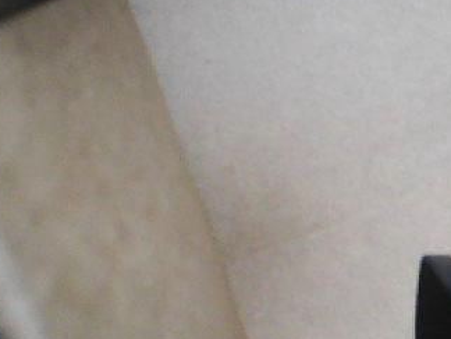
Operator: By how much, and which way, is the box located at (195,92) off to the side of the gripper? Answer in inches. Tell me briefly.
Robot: Looks like 0.7 in left.
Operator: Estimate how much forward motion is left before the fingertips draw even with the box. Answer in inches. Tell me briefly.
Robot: 2.6 in along the approach axis.
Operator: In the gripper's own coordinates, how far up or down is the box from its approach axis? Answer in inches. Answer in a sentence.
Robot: Go 0.8 in up.
